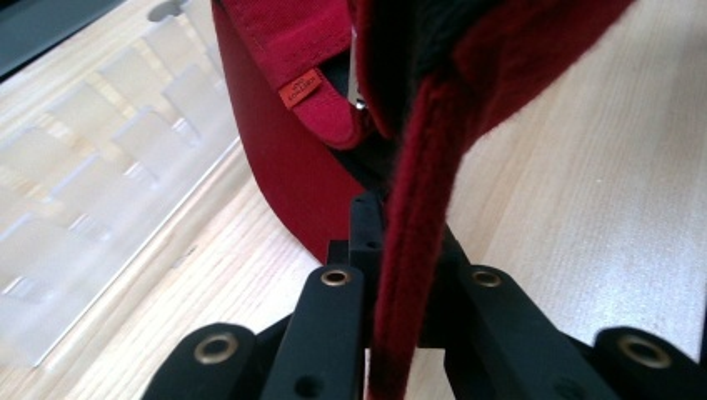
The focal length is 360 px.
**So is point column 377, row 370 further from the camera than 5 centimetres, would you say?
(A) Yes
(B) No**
A

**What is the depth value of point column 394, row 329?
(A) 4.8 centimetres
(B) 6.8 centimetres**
B

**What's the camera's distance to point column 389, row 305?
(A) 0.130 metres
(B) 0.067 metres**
B

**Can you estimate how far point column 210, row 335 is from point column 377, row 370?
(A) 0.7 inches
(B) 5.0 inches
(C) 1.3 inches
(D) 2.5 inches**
C

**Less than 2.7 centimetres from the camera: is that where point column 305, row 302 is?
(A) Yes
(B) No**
B

